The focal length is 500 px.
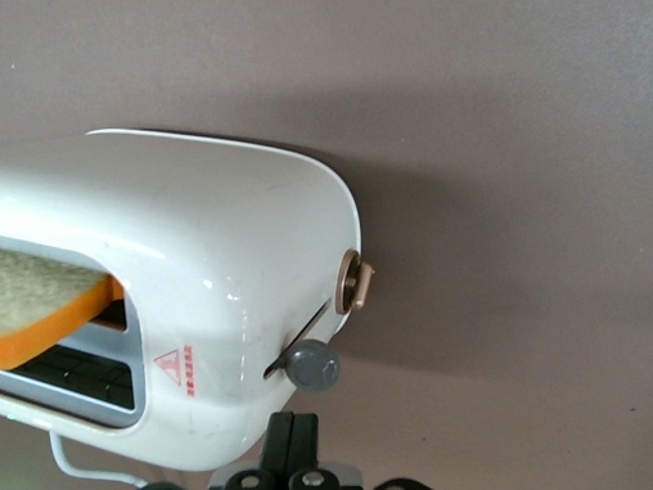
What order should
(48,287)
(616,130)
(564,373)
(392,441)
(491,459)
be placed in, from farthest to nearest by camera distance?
(392,441)
(491,459)
(564,373)
(616,130)
(48,287)

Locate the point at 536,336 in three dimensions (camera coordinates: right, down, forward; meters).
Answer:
(0.135, 0.059, 0.314)

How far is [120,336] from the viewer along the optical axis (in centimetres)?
21.4

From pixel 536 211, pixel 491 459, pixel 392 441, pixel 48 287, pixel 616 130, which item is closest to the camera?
pixel 48 287

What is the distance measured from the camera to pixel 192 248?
0.19 metres

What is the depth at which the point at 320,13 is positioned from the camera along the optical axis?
0.30 m

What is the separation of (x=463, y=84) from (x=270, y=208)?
137 millimetres

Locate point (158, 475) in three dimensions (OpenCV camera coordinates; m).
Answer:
(-0.163, 0.224, 0.473)

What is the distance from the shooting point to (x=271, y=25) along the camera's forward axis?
12.16 inches

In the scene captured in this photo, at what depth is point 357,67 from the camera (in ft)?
0.98

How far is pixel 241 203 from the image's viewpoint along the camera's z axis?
225 millimetres

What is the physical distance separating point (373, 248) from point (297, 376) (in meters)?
0.14

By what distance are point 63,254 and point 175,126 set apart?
0.17 meters

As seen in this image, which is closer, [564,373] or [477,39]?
[477,39]

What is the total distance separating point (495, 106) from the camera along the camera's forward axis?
0.927ft

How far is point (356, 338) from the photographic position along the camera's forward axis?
0.36m

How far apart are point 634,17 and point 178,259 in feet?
0.82

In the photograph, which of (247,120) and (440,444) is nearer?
(247,120)

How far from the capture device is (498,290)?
31.3 centimetres

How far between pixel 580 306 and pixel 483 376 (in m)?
0.08

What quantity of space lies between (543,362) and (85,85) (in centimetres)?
37.4

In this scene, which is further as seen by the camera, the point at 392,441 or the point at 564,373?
the point at 392,441

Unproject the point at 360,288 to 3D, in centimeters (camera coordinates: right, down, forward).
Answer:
(2.0, 2.6, 29.8)
